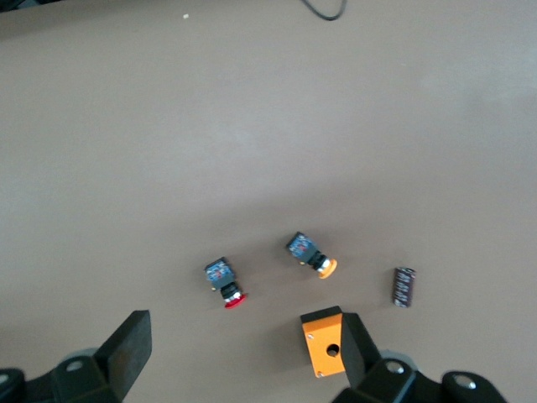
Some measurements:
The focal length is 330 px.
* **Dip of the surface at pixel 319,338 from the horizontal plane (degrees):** 4
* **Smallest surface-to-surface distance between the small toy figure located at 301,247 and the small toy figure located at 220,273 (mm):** 94
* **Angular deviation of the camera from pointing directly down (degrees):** 7
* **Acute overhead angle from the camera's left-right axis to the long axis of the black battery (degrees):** 85
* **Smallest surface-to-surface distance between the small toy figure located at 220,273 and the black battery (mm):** 251
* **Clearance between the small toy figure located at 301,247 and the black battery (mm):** 109
